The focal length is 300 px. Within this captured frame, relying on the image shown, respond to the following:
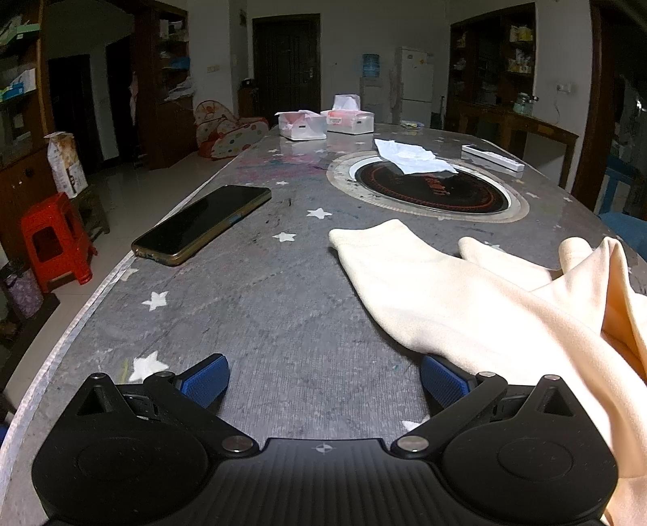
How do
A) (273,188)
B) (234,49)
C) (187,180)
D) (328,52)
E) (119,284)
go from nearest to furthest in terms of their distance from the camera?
1. (119,284)
2. (273,188)
3. (187,180)
4. (234,49)
5. (328,52)

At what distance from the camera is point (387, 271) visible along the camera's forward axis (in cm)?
21.1

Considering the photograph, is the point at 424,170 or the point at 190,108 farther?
the point at 190,108

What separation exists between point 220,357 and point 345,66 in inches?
194.13

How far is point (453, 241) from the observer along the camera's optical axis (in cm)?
26.6

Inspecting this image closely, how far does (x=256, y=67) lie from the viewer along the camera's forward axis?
3654 mm

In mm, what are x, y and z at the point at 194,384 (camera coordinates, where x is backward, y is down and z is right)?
(-102, 38, -49)

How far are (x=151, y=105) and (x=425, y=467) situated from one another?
3.886m

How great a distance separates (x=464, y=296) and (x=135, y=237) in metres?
2.051

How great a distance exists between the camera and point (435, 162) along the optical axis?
49.2 centimetres

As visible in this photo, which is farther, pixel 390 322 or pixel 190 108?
pixel 190 108

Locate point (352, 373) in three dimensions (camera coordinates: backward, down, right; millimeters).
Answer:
(-155, 47, 14)

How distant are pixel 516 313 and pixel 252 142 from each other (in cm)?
341.4

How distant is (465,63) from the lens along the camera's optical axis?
3.124 metres

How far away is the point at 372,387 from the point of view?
14.8 centimetres

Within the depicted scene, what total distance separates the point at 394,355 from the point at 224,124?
3.918m

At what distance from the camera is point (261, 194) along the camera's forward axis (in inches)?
12.99

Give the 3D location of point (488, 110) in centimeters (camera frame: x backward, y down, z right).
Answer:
(-174.8, -132.0, 123.6)

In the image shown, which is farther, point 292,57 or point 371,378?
point 292,57

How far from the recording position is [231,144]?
9.652ft

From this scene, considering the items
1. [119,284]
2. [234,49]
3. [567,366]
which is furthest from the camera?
[234,49]

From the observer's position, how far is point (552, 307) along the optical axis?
0.139m

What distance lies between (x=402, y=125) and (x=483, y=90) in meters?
3.635
